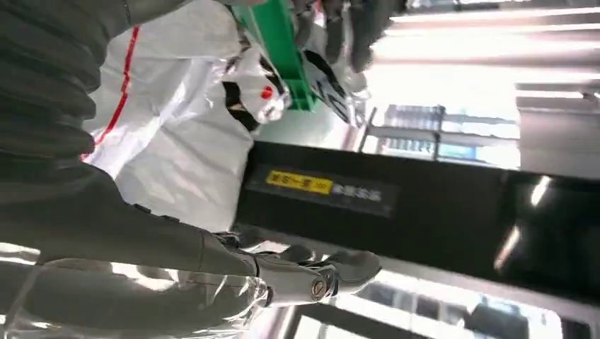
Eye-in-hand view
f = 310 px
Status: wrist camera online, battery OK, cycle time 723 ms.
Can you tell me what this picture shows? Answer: A tilted close-up from a robot's wrist shows a grey mechanical hand near a dark panel with a yellow label, with white plastic packaging and a green object beside it in a brightly lit indoor space.
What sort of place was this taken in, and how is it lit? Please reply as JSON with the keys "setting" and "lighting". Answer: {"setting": "indoor space, possibly industrial", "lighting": "bright overhead lights"}
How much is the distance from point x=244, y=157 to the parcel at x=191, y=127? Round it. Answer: approximately 0.08 m
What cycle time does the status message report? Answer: 723 ms
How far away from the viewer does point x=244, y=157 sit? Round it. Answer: approximately 0.45 m
